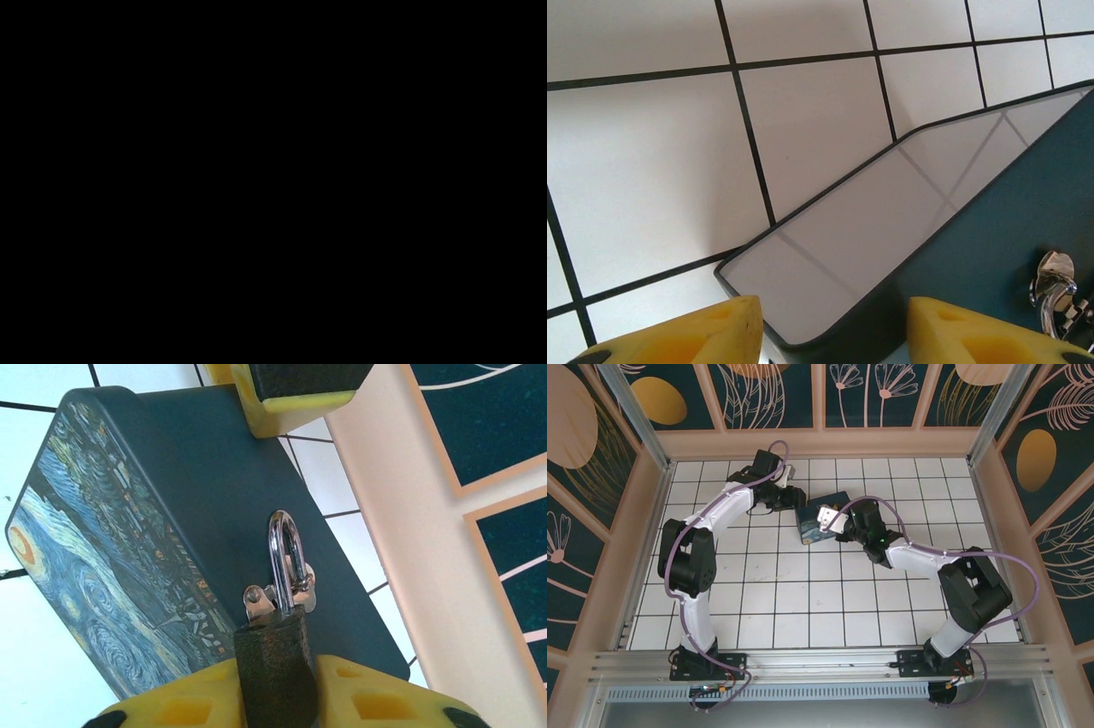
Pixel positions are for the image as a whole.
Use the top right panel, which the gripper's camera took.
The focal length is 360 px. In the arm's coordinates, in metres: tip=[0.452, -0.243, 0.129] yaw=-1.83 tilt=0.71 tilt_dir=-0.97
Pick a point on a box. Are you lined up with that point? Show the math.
Box: pixel (1011, 208)
Going straight down, the gripper lands at: (833, 314)
Error right in the picture ≈ 0.058 m
Error up in the picture ≈ 0.027 m
Picture right, in the arm's axes = (cos(yaw), sin(yaw)) = (cos(-1.83), sin(-1.83)) = (-0.256, -0.967)
Picture up, in the arm's axes = (-sin(yaw), cos(yaw)) = (0.967, -0.256)
Move = error right × picture right + error up × picture up = 0.058 × (-0.256, -0.967) + 0.027 × (0.967, -0.256) = (0.011, -0.063) m
Target = tip + move = (0.452, -0.243) + (0.011, -0.063) = (0.463, -0.306) m
Distance to move = √(0.011² + (-0.063)²) = 0.064 m
Lined up (within 0.02 m)? 0.064 ≥ 0.02, so no
